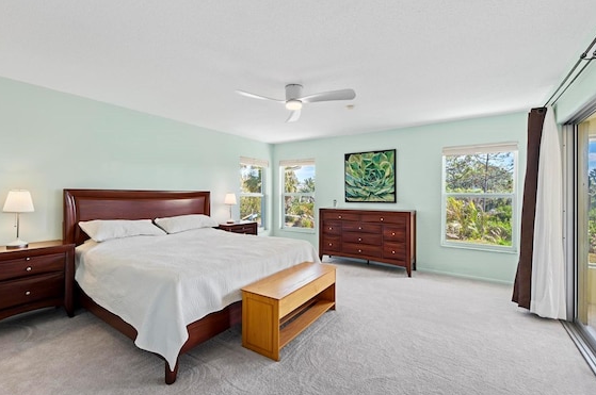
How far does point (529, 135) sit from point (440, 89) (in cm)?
108

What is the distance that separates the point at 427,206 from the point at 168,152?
4303 mm

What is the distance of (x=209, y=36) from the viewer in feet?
7.02

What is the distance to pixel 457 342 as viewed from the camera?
2.70 metres

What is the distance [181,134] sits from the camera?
475 centimetres

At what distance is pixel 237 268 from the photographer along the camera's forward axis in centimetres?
260

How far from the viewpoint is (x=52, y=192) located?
3.30 meters

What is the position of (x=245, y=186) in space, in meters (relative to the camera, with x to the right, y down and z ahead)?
(-1.11, -0.23, 6.20)

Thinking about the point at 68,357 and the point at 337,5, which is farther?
the point at 68,357

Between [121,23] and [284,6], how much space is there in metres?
1.14

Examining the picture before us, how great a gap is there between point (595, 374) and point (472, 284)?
2131 mm

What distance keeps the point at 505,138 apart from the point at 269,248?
3.78m

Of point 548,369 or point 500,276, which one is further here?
point 500,276

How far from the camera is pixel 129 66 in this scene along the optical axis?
2647 millimetres

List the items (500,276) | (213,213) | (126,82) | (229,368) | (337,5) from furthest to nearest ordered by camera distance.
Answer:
1. (213,213)
2. (500,276)
3. (126,82)
4. (229,368)
5. (337,5)

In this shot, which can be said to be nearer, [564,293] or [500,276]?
[564,293]

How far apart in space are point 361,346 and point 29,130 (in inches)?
159

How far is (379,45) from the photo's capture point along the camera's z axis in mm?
2313

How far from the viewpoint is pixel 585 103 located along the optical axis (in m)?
2.51

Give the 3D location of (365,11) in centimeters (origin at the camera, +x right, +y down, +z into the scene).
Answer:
(42, -118, 188)

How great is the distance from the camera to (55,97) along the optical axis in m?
3.28

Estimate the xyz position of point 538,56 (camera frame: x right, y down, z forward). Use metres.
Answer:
(2.01, -1.18, 2.55)

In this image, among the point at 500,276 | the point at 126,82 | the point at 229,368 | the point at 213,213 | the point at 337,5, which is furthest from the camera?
the point at 213,213
